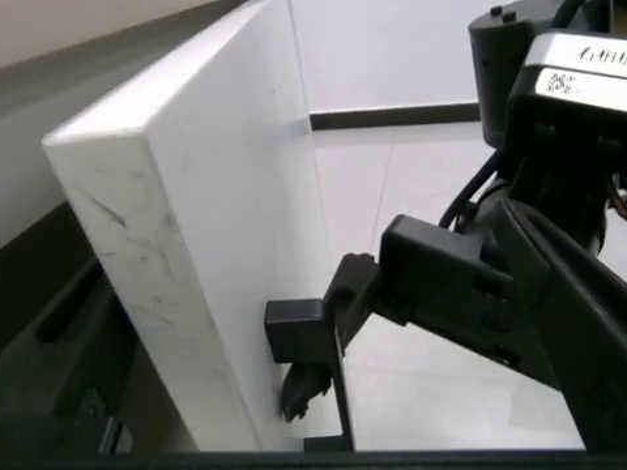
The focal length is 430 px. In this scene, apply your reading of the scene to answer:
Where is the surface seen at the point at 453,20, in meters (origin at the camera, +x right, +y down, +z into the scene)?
(0.433, -0.664, 1.336)

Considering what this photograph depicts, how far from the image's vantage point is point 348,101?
1489 millimetres

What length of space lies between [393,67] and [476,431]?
1.129m

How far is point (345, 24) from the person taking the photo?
1.367 m

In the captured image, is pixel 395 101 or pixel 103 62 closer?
pixel 103 62

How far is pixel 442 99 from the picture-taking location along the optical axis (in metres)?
1.466

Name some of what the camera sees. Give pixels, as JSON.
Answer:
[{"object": "black handle", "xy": [303, 324]}]

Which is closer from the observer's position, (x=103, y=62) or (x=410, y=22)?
(x=103, y=62)

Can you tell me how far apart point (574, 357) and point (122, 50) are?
231mm

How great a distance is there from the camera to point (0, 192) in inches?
6.29

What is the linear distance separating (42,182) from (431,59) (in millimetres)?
1427

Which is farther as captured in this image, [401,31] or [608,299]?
[401,31]

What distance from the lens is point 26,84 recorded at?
0.166 m

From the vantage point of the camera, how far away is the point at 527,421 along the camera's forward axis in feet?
2.410

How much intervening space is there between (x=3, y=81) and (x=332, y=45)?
1.376m

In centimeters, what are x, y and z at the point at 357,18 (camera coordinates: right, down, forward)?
(13.7, -68.2, 135.9)

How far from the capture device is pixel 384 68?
142.9cm

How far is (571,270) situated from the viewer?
97 mm
